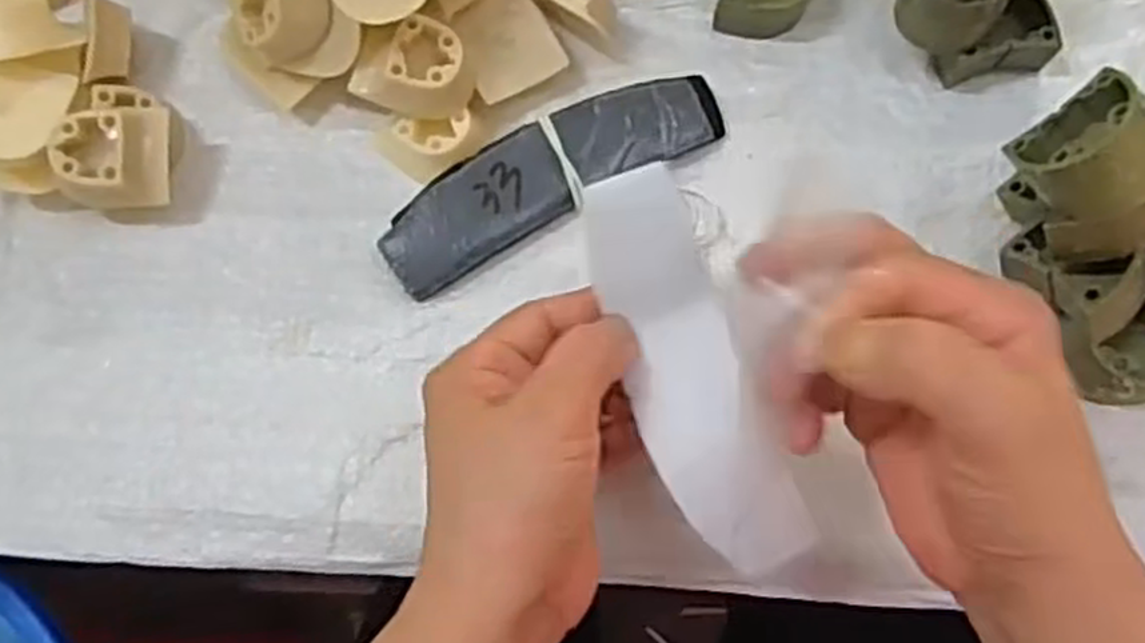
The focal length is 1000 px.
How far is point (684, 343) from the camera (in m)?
0.330
